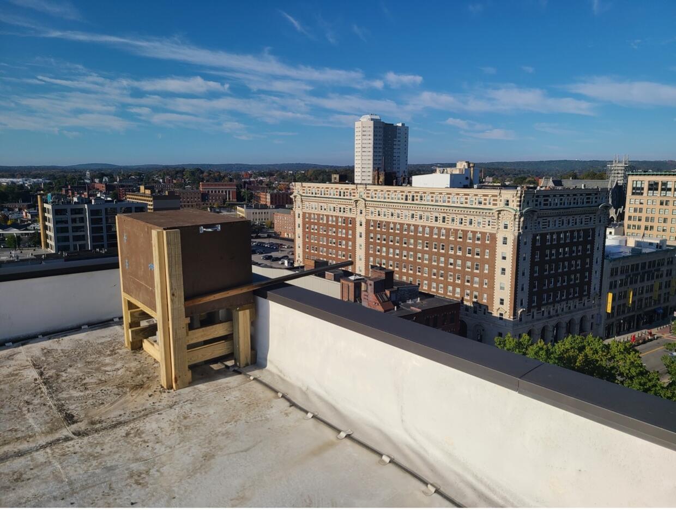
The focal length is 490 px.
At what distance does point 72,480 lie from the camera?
578 centimetres

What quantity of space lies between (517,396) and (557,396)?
19.2 inches

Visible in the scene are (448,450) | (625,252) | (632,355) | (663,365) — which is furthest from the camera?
(625,252)

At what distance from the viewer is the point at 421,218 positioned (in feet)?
220

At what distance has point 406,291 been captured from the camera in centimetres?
5362

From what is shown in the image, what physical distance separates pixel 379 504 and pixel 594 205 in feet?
227

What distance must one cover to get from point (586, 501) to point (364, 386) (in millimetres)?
3116

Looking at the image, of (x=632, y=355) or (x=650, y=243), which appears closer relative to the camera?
(x=632, y=355)

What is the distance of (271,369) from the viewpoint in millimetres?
8891

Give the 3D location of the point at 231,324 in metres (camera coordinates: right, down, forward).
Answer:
(-1.98, 1.30, 9.13)

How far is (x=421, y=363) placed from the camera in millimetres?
6309

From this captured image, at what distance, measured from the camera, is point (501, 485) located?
5516 millimetres

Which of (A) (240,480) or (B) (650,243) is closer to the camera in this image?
(A) (240,480)

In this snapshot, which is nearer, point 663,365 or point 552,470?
point 552,470

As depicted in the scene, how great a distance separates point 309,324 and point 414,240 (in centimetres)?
6092

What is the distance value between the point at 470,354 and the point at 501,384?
62 cm

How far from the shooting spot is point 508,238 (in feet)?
191

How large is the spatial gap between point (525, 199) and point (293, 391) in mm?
54327

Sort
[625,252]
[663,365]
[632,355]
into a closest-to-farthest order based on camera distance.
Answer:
[632,355]
[663,365]
[625,252]

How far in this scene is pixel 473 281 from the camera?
62.3 metres

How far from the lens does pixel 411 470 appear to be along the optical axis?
595cm

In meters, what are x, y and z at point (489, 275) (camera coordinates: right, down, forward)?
(18.78, 2.49, 60.62)

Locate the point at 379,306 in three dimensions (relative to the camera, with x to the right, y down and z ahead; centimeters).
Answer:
(401, 492, 4709)
